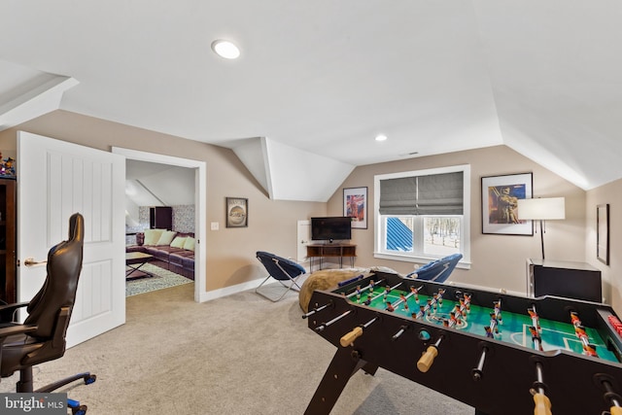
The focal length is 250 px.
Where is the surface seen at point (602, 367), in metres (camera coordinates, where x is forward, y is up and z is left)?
(0.76, -0.49, -0.90)

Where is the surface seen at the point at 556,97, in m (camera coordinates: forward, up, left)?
(1.52, 0.68, -1.52)

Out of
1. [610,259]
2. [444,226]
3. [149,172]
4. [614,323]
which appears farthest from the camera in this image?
[149,172]

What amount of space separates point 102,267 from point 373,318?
115 inches

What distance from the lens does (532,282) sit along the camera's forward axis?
296 cm

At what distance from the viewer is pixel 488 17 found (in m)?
1.21

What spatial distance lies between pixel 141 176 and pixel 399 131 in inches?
250

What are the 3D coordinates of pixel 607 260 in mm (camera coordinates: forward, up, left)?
(2369, -516, -2864)

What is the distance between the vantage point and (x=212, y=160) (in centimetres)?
380

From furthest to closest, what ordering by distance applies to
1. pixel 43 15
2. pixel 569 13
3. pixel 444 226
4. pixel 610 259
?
pixel 444 226 > pixel 610 259 > pixel 43 15 > pixel 569 13

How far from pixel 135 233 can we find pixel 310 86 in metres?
7.54

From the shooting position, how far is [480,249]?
4016 mm

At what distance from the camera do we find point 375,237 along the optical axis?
519 cm

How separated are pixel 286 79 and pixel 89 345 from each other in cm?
311

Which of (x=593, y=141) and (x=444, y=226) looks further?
(x=444, y=226)

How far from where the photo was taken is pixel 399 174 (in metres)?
4.87

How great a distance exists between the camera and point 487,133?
10.8 feet

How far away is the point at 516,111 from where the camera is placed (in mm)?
2123

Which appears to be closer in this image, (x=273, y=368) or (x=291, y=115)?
(x=273, y=368)

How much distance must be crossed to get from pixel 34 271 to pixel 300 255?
3880 millimetres

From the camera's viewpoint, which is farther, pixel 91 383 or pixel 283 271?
pixel 283 271

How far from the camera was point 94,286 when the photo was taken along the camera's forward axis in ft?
8.45

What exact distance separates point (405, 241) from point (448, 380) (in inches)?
166
